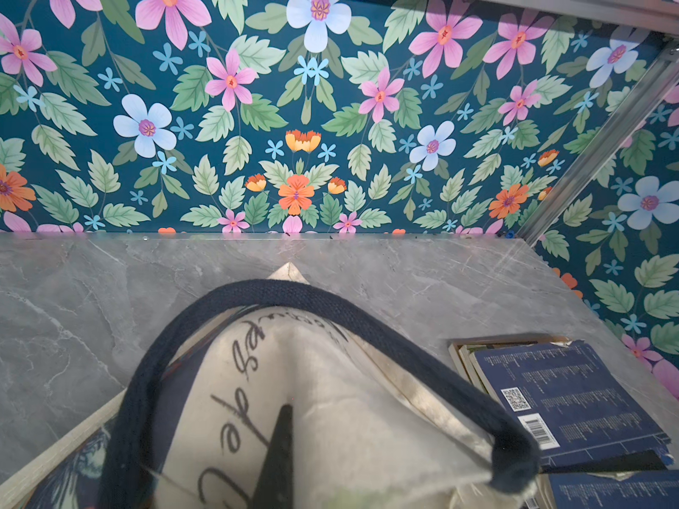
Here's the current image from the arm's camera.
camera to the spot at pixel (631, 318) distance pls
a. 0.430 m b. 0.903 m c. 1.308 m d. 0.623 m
d. 0.623 m

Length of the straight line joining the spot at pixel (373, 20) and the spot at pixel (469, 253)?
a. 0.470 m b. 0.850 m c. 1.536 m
a. 0.470 m

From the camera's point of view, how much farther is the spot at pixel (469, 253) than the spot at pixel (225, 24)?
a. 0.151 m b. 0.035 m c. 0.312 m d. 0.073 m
c. 0.312 m

